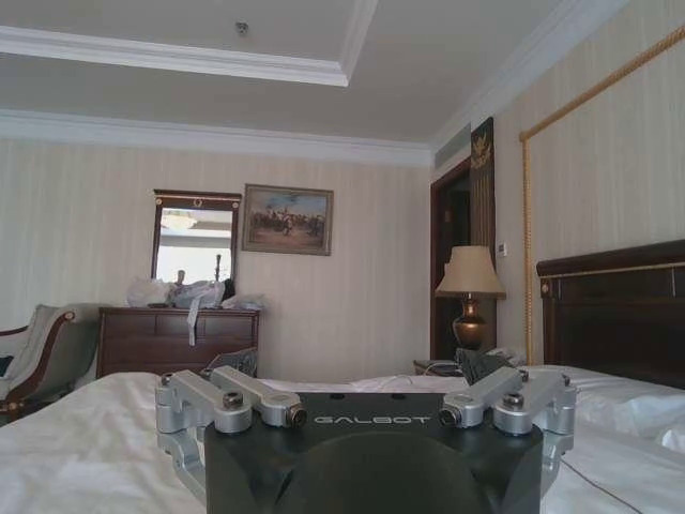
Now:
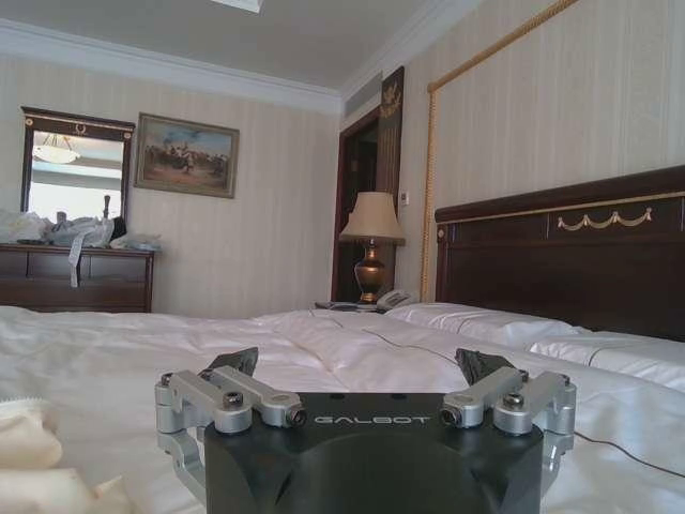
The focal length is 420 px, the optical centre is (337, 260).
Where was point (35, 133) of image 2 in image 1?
[163, 209]
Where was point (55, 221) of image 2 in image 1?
[176, 283]
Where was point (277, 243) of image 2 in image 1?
[373, 297]
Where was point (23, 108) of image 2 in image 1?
[154, 191]
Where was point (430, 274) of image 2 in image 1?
[537, 331]
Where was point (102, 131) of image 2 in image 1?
[215, 203]
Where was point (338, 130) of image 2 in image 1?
[429, 182]
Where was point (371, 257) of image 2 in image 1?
[470, 313]
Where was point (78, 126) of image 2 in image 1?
[196, 201]
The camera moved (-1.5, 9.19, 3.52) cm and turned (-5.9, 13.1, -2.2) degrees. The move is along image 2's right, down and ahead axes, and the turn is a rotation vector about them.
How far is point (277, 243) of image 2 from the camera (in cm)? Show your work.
Same point in image 1: (373, 297)
Lens distortion: small
With the camera's turn undone = (373, 297) rotated by (5.9, -13.1, 2.2) degrees = (276, 253)
Parallax in y = 253 − 243 = 10 px
Pixels from centre = 253 − 260 = -7 px
Depth = (focal length × move down − pixels from centre × move ahead) ÷ parallax = (420 × 9.19 − (-7) × 3.52) ÷ 10 = (3859.8 − (-24.64)) ÷ 10 = 3884.44 ÷ 10 = 388.4 cm
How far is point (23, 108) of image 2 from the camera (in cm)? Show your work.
Same point in image 1: (154, 191)
Lens distortion: small
With the camera's turn undone = (154, 191) rotated by (5.9, -13.1, 2.2) degrees = (22, 122)
Parallax in y = 122 − 108 = 14 px
Pixels from centre = 122 − 260 = -138 px
Depth = (focal length × move down − pixels from centre × move ahead) ÷ parallax = (420 × 9.19 − (-138) × 3.52) ÷ 14 = (3859.8 − (-485.76)) ÷ 14 = 4345.56 ÷ 14 = 310.4 cm
